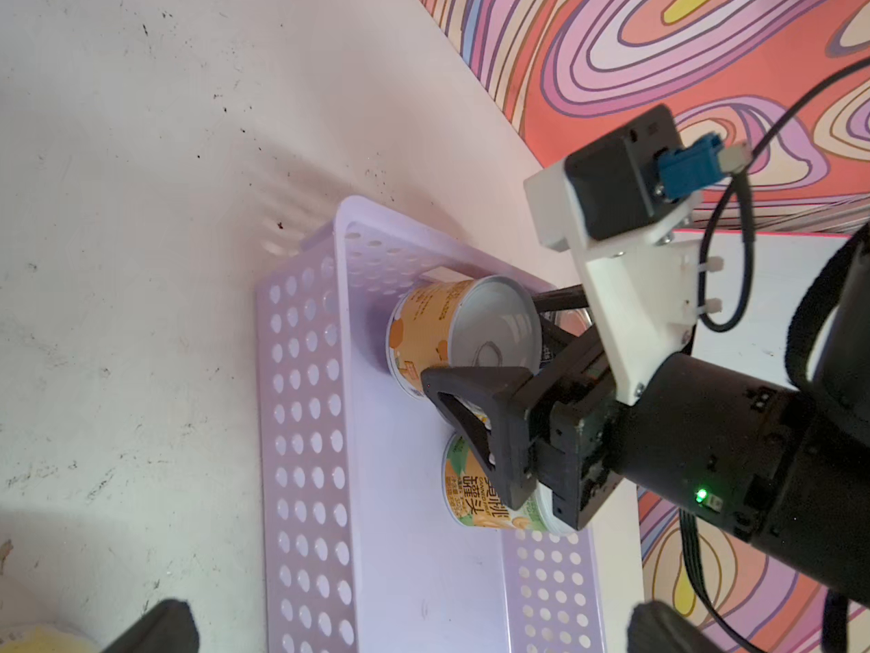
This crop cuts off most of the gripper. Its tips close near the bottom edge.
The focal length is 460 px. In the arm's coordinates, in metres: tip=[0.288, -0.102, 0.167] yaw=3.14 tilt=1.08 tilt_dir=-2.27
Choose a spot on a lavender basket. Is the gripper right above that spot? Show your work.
Lavender basket: at (437, 632)
Where the gripper would land: (129, 566)
Error right in the image ≈ 0.211 m
Error up in the image ≈ -0.060 m
Image right, in the arm's axes = (cos(yaw), sin(yaw)) = (cos(3.14), sin(3.14)) = (-1.000, 0.002)
Image up, in the arm's axes = (-sin(yaw), cos(yaw)) = (-0.002, -1.000)
Move = error right × image right + error up × image up = 0.211 × (-1.000, 0.002) + (-0.060) × (-0.002, -1.000) = (-0.211, 0.060) m
New position = tip + move = (0.288, -0.102) + (-0.211, 0.060) = (0.077, -0.042) m
Length of the move = √((-0.211)² + 0.060²) = 0.219 m
Lined up (within 0.02 m)? 0.219 ≥ 0.02, so no
